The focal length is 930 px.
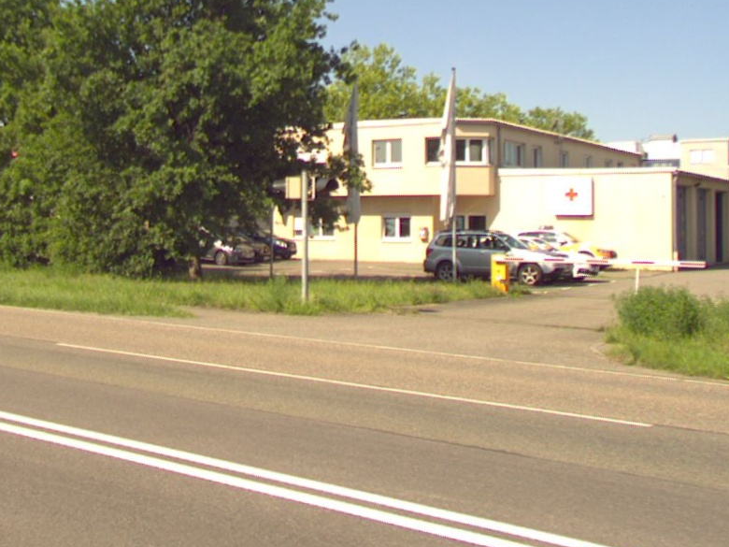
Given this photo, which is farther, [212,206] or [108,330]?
[212,206]

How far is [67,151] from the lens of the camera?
26551 mm

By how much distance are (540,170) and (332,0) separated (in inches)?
1092

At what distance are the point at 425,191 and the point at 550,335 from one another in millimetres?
29030

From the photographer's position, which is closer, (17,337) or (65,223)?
(17,337)

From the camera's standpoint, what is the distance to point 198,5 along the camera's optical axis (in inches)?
954

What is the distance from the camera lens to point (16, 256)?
28430mm

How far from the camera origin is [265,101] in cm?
2279

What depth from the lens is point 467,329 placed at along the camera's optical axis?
50.2 ft

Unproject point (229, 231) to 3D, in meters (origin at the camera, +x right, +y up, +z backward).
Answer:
(-3.39, 1.00, -23.51)

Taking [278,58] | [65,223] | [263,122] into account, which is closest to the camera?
[278,58]

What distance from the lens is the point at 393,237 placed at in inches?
1961

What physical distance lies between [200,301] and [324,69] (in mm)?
9901

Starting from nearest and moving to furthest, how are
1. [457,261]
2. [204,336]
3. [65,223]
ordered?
[204,336] → [65,223] → [457,261]

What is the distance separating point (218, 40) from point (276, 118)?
228 centimetres

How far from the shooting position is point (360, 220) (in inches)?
1097

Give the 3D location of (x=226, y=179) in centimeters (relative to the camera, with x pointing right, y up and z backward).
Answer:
(-310, 205, -2101)

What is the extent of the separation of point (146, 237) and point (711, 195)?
1302 inches

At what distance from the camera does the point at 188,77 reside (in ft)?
67.1

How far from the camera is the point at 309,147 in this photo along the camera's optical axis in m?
24.3

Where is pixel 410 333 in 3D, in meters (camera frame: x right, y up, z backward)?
(0.62, -0.84, -14.26)

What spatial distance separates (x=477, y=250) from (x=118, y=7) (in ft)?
44.7

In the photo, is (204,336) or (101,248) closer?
(204,336)
